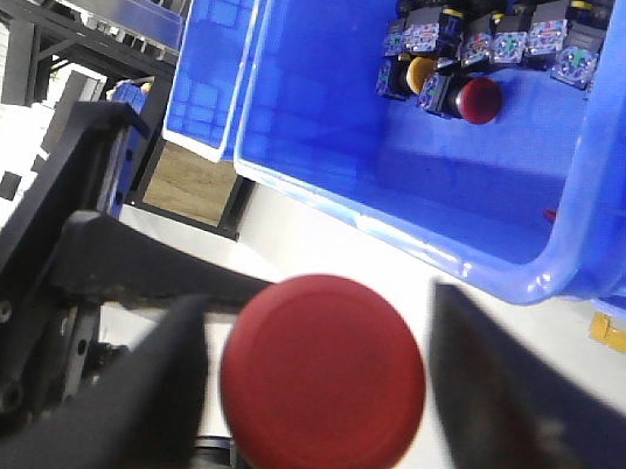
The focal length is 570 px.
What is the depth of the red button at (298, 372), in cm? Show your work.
Actual span: about 3.3 cm
Edges: (221, 372), (423, 372)
Span in the image = 423 - 221 = 202 px
Distance = focal length * actual span / span in the image = 570 * 3.3 / 202 = 9.3 cm
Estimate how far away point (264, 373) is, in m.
0.092
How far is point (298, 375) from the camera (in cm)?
9.2
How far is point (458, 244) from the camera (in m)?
0.259
